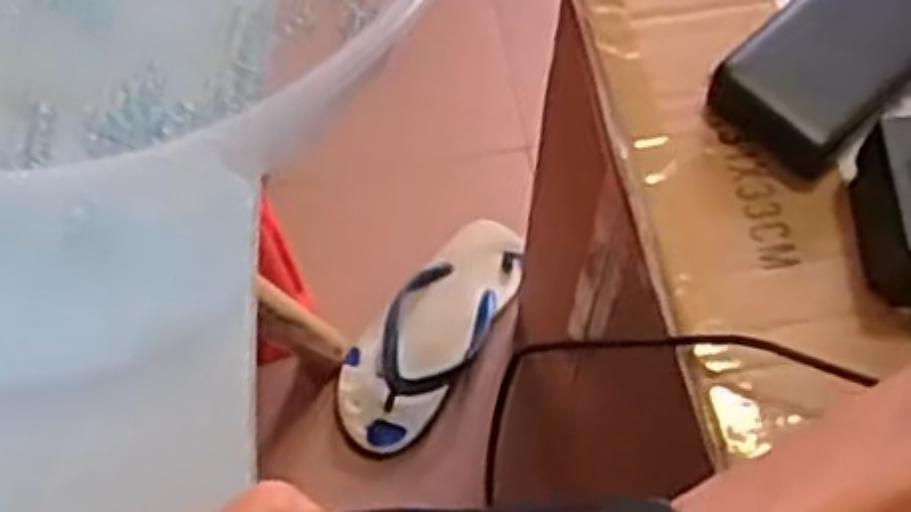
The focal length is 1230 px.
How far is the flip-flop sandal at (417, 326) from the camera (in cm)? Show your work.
Endpoints: (499, 222), (351, 448)
Physical span ≈ 23.1 cm
Span in the image = sqrt((499 - 351)^2 + (448 - 222)^2) = 270 px
Depth = focal length * physical span / span in the image = 1230 * 23.1 / 270 = 105.2 cm
